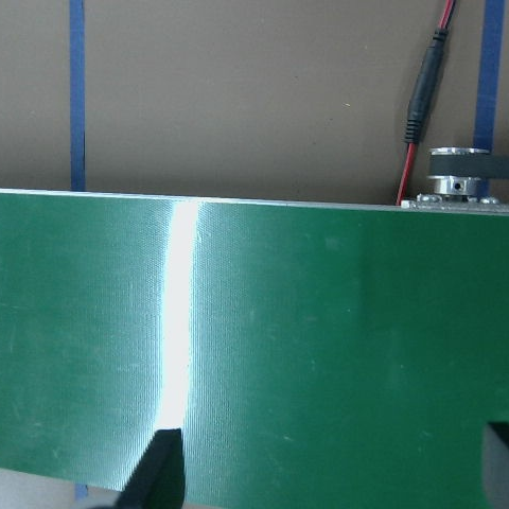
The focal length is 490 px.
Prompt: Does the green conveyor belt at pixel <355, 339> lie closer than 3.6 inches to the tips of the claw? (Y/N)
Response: Y.

